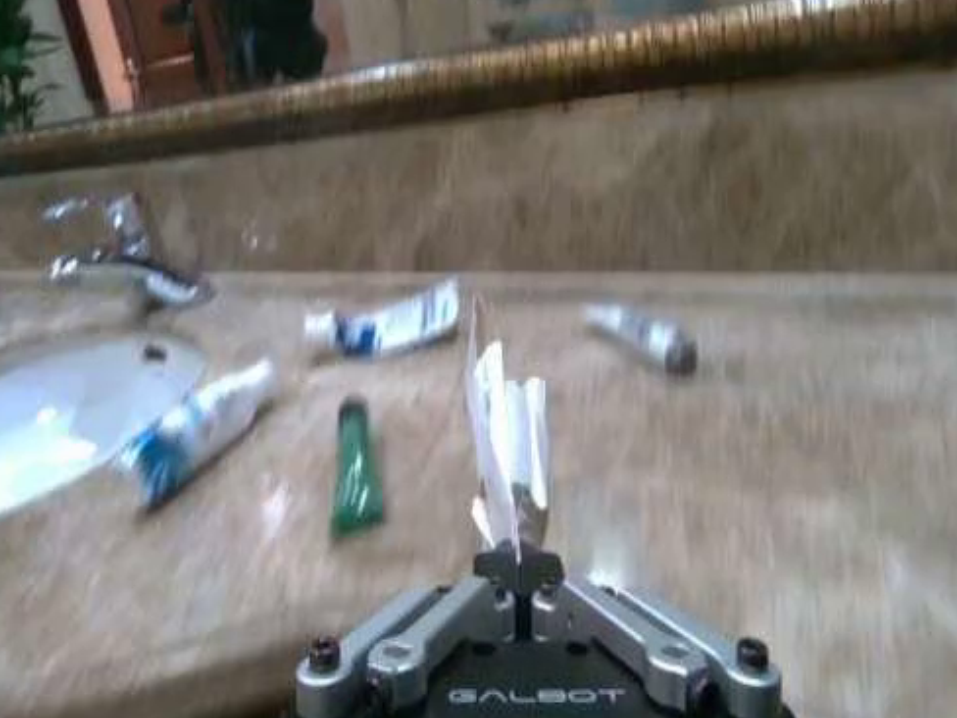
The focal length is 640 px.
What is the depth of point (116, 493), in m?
0.510
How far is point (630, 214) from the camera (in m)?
0.615
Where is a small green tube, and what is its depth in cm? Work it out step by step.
Pixel: (355, 497)
Edge pixels: (357, 399), (357, 530)
Size in the image = 530 - 399 = 131 px
Real size ≈ 9.4 cm
Distance from the camera = focal length · real size / size in the image = 640 · 9.4 / 131 = 45.9 cm
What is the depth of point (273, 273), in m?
0.853
